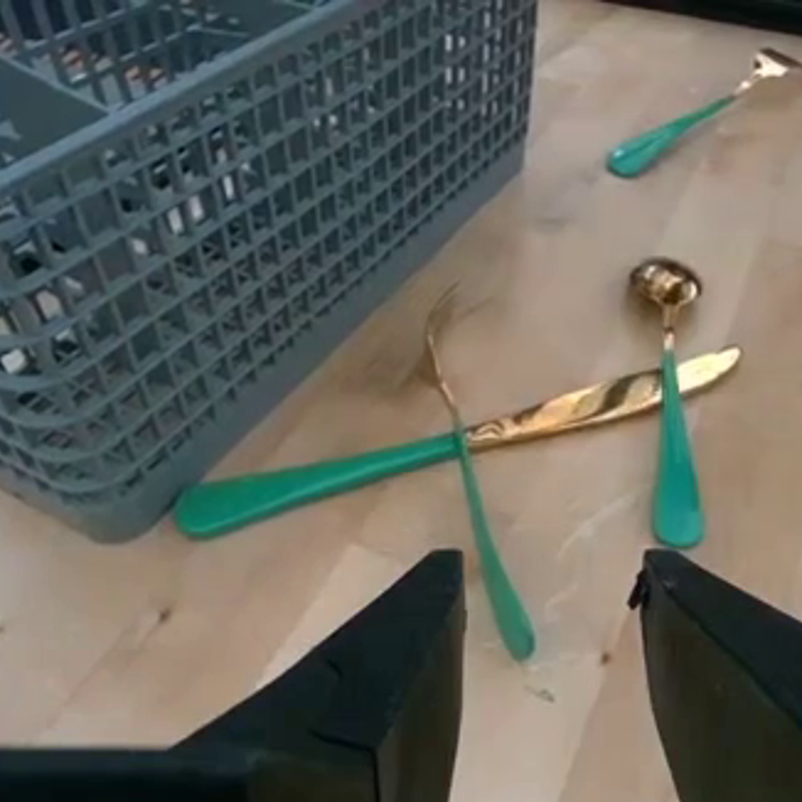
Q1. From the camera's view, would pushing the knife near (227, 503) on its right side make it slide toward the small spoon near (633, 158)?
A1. No.

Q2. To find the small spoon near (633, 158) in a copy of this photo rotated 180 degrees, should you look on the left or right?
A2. Left.

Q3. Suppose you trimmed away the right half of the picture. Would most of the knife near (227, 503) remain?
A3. Yes.

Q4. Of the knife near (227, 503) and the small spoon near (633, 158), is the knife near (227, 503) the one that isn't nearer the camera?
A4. No.

